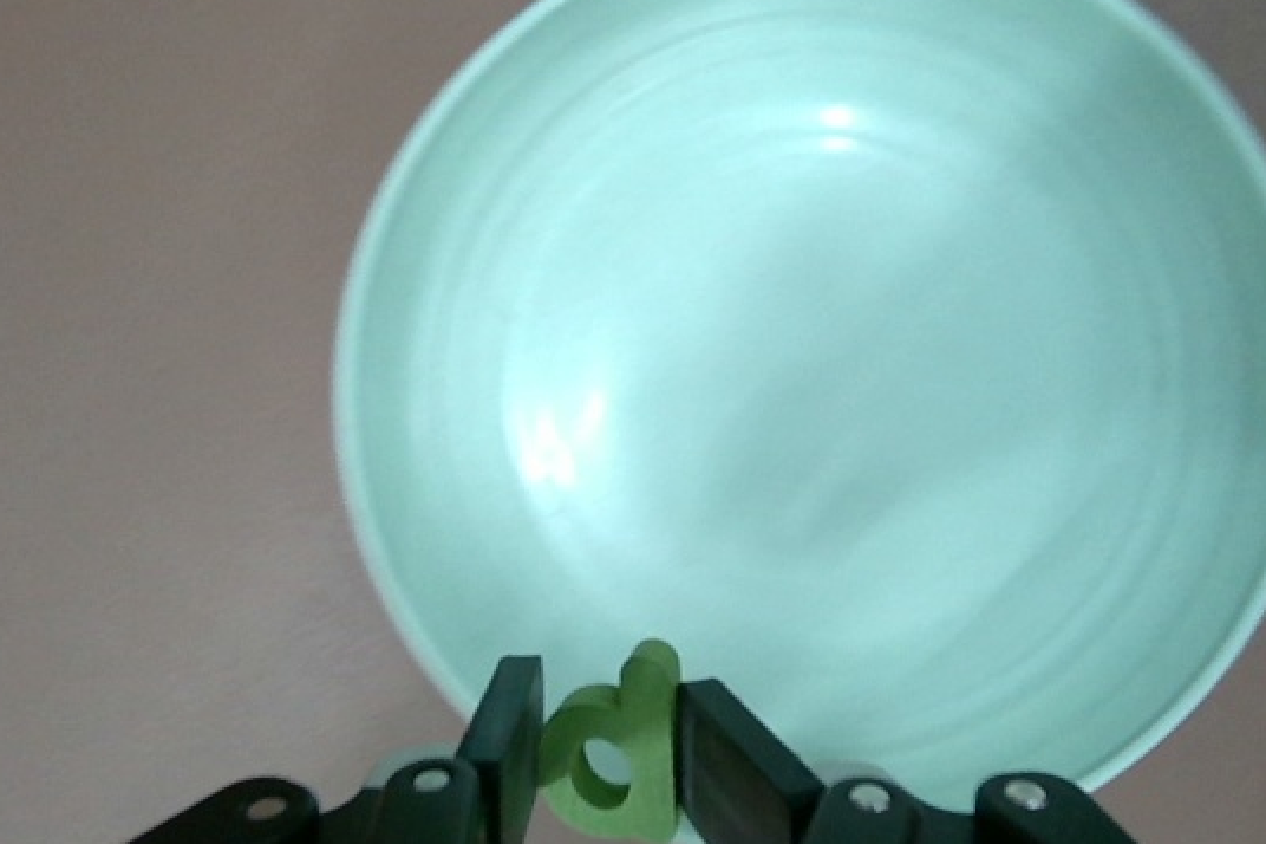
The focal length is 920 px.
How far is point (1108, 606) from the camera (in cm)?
20.6
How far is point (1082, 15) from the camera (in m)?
0.17
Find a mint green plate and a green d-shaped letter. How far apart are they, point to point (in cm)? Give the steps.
Mint green plate: at (834, 299), depth ≈ 20.6 cm
Green d-shaped letter: at (629, 717), depth ≈ 14.2 cm
Offset in the image plane ≈ 8.3 cm
Depth offset = 20.6 - 14.2 = 6.4 cm
Total distance = √(offset in the image plane² + depth offset²) = √(8.3² + 6.4²) = 10.5 cm
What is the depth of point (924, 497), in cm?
21.1
